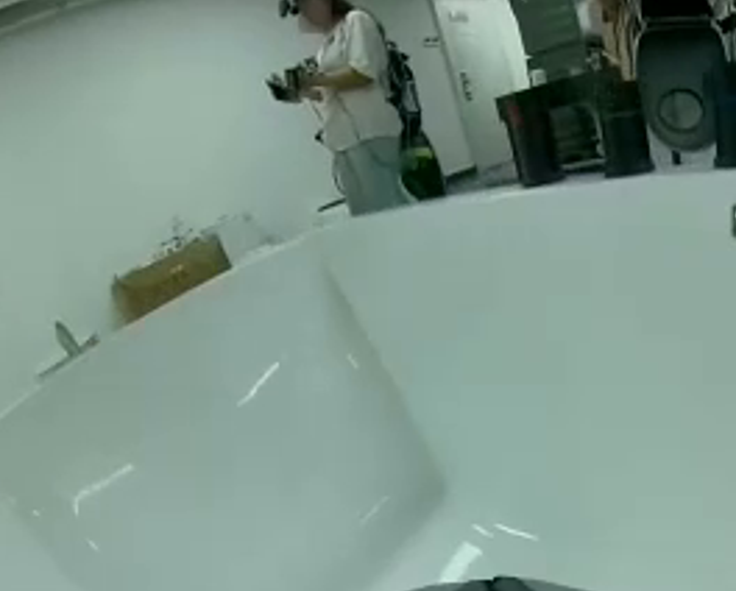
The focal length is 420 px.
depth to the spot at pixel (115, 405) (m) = 0.62
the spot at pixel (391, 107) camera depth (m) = 2.00
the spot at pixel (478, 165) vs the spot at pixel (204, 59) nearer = spot at pixel (204, 59)
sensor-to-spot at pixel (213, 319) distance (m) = 0.72
